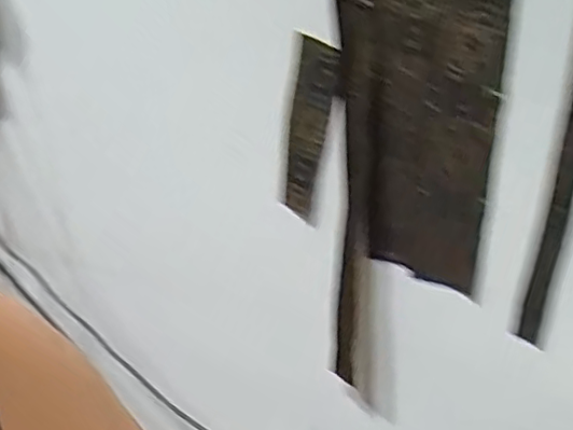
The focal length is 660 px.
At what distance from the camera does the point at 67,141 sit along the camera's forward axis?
0.829 metres

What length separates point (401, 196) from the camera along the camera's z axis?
61.5 centimetres

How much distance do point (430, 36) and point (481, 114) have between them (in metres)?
0.079

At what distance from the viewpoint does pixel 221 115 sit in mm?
726

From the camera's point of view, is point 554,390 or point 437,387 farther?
point 437,387

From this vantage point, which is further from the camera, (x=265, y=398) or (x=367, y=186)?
(x=265, y=398)

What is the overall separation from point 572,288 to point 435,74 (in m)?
0.226

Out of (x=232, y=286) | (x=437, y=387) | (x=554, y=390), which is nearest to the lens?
(x=554, y=390)

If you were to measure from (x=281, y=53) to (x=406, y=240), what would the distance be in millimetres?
215

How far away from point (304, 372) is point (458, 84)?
371 millimetres

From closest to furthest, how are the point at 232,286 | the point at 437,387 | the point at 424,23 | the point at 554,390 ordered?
the point at 424,23 < the point at 554,390 < the point at 437,387 < the point at 232,286

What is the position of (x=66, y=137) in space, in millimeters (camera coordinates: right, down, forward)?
(-273, -96, 829)

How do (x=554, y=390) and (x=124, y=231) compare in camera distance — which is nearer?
(x=554, y=390)

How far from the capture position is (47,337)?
26.8 centimetres

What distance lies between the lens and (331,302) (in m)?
0.701

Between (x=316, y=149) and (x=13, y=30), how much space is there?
15.66 inches

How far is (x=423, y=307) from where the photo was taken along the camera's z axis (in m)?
0.647

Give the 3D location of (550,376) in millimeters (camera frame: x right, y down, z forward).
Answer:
(248, 152, 615)

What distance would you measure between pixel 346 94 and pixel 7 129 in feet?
1.524

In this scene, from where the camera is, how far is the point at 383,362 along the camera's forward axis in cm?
69.8

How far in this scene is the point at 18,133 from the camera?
83.5 centimetres

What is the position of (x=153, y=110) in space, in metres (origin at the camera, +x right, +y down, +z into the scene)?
(-0.157, -0.123, 0.787)

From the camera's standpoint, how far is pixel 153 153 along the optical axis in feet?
2.598
